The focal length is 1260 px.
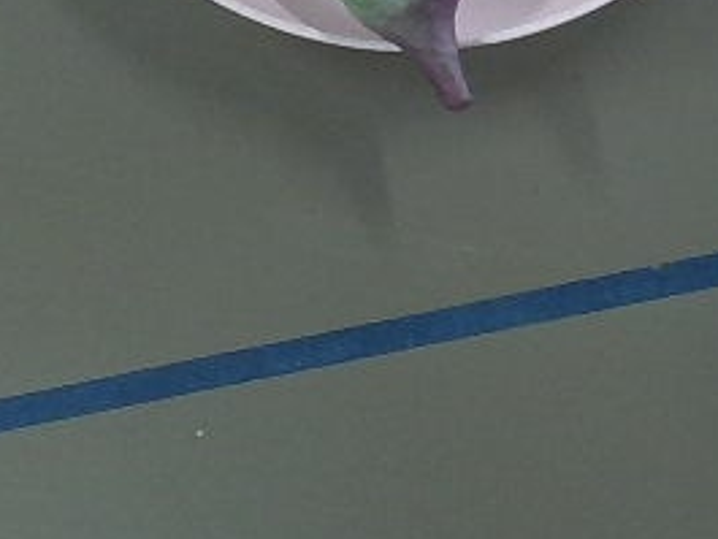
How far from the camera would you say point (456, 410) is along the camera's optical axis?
1.250 feet

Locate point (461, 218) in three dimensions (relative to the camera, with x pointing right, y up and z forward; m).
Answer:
(0.031, 0.015, 0.373)

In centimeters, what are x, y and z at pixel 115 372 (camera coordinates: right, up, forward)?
(-7.4, -3.1, 38.7)

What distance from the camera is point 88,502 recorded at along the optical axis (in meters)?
0.39

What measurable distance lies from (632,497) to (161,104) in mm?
183

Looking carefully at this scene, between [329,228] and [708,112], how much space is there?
0.12 m

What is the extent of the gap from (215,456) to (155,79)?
0.12 meters

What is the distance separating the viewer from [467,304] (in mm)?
376

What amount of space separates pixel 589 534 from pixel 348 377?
0.282 feet

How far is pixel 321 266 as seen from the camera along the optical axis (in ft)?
1.24

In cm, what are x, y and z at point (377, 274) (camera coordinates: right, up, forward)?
(0.6, -0.2, 37.7)

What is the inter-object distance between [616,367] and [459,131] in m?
0.08

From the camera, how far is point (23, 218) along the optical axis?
38.3 cm

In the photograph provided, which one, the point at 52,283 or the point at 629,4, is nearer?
the point at 629,4

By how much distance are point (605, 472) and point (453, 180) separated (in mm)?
98

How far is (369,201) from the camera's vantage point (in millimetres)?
375

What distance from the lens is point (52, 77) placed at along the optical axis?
377 mm

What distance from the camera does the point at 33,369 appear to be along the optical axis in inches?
15.33

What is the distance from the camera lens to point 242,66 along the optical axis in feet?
1.22
